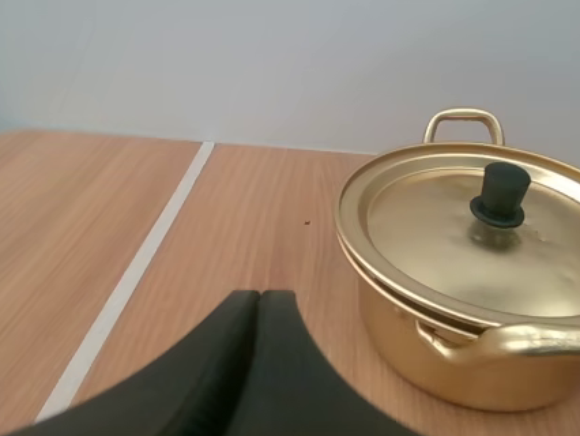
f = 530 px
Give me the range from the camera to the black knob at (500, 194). 259 mm
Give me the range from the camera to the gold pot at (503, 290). 230 mm
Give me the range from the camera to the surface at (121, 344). 303 mm
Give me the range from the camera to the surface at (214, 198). 428 mm
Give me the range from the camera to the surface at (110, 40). 462 mm
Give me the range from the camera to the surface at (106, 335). 308 mm
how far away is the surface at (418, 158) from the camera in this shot 332 mm
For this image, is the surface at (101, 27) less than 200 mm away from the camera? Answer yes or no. No
